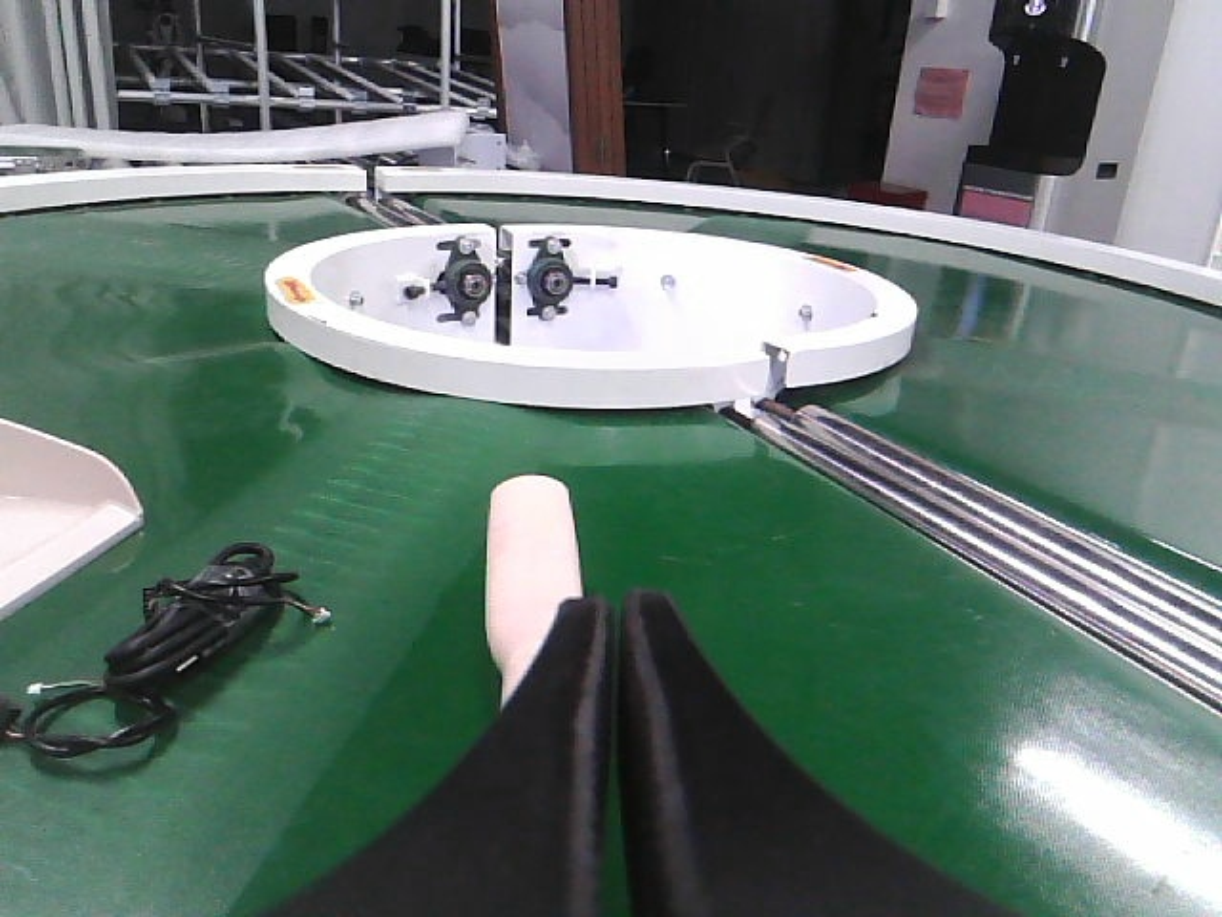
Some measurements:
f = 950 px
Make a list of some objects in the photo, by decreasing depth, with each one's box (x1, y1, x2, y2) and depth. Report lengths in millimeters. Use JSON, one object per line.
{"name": "white flat tray", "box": [0, 418, 143, 619], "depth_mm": 509}
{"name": "silver metal rod", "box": [745, 403, 1222, 711], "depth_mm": 488}
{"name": "black cable bundle", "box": [0, 543, 330, 758], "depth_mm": 394}

